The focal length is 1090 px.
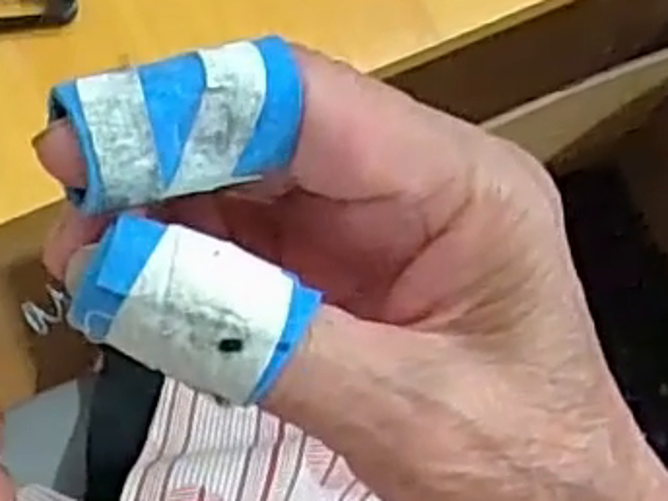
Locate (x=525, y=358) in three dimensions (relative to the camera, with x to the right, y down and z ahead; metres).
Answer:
(0.030, 0.018, 0.193)

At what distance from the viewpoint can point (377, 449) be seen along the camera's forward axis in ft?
0.60

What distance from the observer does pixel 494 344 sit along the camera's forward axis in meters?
0.19

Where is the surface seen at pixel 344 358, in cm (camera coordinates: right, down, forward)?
(0.1, 1.8, 18.4)

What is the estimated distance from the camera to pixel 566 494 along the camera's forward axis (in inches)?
7.86

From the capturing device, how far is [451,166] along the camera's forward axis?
18.7 centimetres

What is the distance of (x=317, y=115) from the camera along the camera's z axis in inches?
7.12

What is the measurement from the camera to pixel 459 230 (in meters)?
0.19

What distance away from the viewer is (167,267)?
0.582 ft

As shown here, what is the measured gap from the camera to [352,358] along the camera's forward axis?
0.18 m

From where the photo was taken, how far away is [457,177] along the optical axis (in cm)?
18.7
